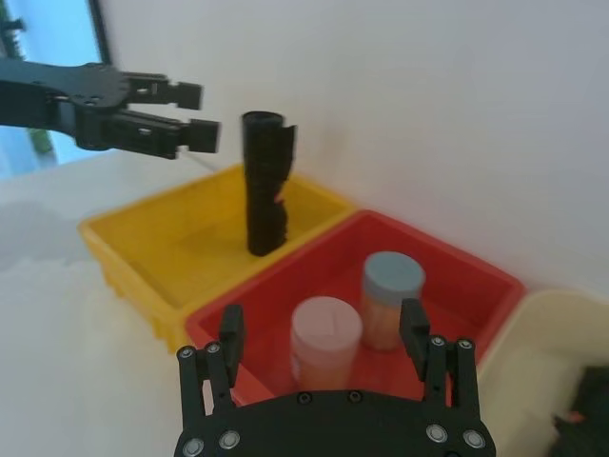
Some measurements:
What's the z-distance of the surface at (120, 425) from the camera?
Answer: That's 28.5 cm.
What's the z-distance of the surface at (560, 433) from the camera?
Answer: That's 29.0 cm.
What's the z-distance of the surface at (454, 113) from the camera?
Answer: That's 34.2 cm.
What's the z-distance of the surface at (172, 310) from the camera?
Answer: That's 28.9 cm.
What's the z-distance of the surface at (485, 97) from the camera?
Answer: That's 31.9 cm.
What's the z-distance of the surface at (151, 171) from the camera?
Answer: That's 62.2 cm.
